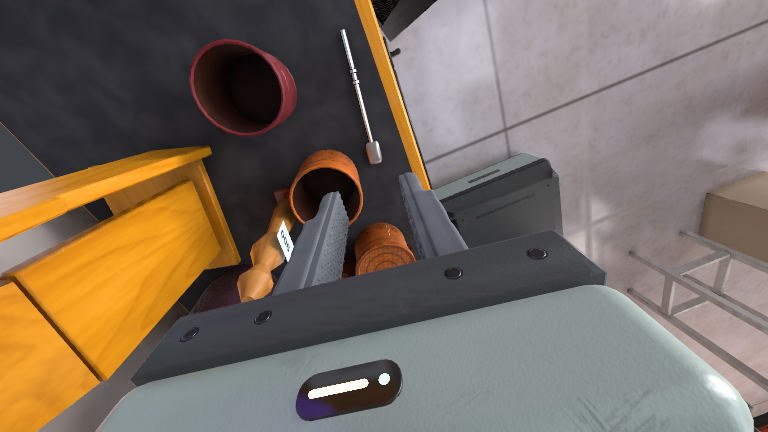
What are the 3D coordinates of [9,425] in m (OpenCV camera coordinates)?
(-0.289, 0.161, 0.211)

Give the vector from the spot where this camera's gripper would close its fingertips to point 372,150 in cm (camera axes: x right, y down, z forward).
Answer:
(-1.1, -9.5, 26.0)

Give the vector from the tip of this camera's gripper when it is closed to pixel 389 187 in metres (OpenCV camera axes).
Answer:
(0.017, -0.040, 0.305)

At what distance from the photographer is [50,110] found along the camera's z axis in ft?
1.218

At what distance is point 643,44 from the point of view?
3.737 ft

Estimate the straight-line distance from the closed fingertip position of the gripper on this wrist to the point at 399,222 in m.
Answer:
0.340

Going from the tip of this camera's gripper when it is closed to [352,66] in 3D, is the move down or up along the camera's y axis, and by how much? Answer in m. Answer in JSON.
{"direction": "up", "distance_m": 0.204}

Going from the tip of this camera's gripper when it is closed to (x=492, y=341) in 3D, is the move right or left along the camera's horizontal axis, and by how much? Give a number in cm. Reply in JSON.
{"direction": "right", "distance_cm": 2.7}

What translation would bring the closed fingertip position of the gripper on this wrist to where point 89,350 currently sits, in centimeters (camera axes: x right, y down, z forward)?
(-26.3, 13.5, 6.6)

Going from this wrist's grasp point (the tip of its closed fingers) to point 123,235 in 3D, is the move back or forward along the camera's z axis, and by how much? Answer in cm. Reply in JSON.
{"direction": "forward", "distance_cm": 11.2}

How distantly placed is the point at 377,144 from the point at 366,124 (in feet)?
0.117

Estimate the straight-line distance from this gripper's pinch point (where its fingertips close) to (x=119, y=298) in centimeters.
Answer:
30.2

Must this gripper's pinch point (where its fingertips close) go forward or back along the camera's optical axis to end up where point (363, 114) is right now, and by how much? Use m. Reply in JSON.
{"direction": "forward", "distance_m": 0.238}

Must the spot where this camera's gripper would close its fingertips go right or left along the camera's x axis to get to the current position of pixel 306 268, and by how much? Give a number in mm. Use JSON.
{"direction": "left", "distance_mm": 23}

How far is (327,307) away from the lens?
0.069 meters

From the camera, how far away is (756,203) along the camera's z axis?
4.458 feet

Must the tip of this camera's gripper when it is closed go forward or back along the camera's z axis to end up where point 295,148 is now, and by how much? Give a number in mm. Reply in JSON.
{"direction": "forward", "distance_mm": 253}

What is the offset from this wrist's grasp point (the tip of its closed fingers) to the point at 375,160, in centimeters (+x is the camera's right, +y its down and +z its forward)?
(-0.7, -8.1, 26.8)

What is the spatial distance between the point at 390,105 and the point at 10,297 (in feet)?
1.438

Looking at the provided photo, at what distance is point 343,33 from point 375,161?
0.601 ft
